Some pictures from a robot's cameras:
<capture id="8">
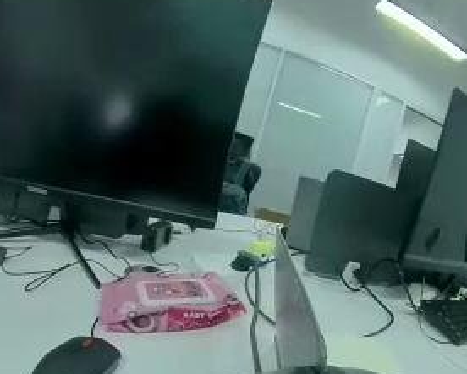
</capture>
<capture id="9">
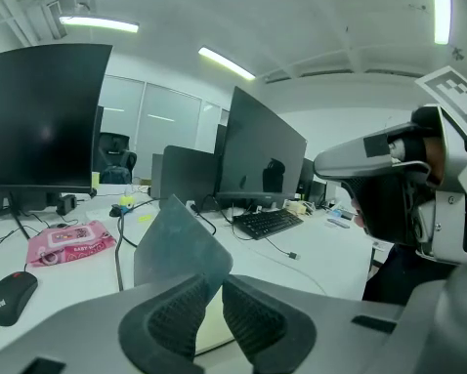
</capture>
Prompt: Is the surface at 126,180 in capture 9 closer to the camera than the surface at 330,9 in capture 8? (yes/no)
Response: Yes.

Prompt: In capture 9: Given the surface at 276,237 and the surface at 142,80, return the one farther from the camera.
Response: The surface at 142,80.

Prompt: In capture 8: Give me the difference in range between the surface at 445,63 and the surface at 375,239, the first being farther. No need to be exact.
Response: 253 centimetres.

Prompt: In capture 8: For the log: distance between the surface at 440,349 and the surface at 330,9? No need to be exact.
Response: 388 centimetres.

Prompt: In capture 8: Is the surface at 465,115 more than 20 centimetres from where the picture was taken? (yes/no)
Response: Yes.

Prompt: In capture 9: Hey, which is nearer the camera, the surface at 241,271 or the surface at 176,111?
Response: The surface at 241,271.

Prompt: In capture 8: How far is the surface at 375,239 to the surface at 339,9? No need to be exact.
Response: 365 centimetres.

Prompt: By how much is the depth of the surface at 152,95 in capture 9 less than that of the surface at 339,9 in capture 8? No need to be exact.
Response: 53 centimetres.

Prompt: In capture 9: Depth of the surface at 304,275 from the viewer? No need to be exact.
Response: 31 centimetres.

